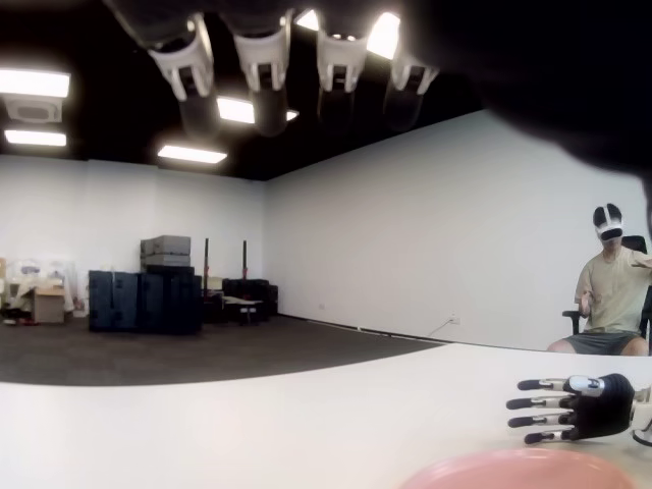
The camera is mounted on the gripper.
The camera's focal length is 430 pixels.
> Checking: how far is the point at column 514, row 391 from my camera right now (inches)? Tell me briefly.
Estimated at 24.1 inches.
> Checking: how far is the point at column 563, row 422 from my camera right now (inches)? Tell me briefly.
Estimated at 13.8 inches.
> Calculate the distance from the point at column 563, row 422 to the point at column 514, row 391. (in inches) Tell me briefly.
It's about 10.8 inches.
